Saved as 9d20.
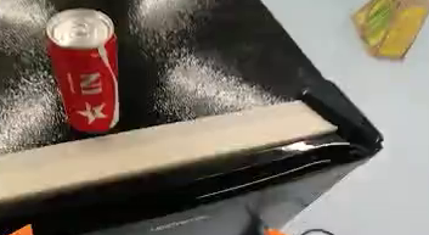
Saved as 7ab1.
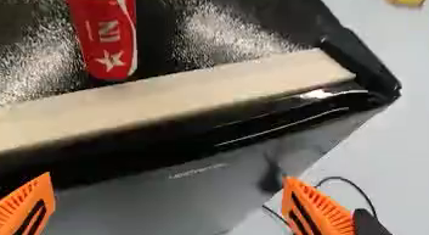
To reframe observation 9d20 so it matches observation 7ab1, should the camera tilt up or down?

down

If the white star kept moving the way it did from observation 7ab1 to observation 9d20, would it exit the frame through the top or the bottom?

the bottom

